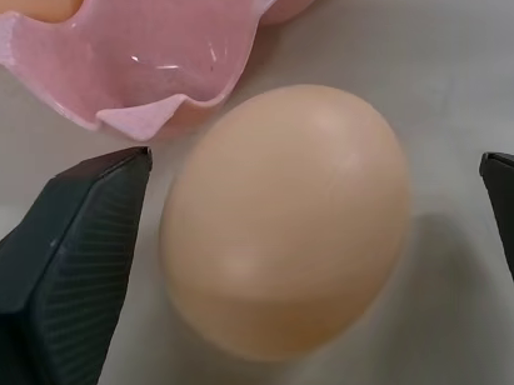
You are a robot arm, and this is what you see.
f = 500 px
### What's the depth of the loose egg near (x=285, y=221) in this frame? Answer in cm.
~7.4 cm

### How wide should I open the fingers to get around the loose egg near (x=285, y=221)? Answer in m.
~0.041 m

